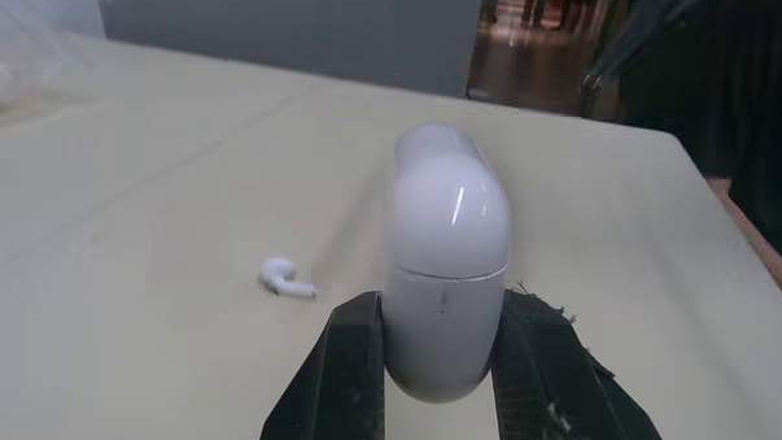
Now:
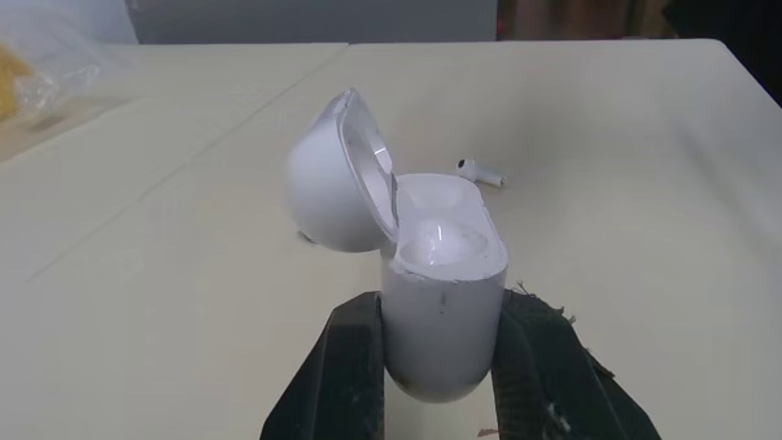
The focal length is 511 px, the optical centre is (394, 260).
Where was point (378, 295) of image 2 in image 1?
on the gripper
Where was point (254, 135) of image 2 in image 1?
[220, 160]
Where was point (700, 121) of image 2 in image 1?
[652, 211]
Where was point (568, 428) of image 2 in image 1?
on the gripper
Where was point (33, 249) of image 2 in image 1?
out of view
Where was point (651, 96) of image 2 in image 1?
[609, 179]
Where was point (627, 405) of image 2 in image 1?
on the gripper
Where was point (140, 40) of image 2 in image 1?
[108, 36]
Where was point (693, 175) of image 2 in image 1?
[643, 265]
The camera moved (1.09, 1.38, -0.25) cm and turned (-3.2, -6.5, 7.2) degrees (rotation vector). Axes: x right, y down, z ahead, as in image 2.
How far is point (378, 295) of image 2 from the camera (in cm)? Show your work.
Same point in image 1: it moves with the camera, so can't triangulate
Estimated depth ≈ 9.2 cm
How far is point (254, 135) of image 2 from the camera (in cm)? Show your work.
Same point in image 1: (220, 160)
Lens distortion: small
Corrected for the turn = (220, 160) rotated by (3.2, 6.5, -7.2) degrees = (268, 153)
Disparity in y = 153 - 135 = 18 px
Pixels from centre = 153 - 260 = -107 px
Depth = (focal length × move down - pixels from centre × move ahead) / disparity = (511 × 1.38 - (-107) × (-0.25)) / 18 = (705.18 - 26.75) / 18 = 678.43 / 18 = 37.7 cm
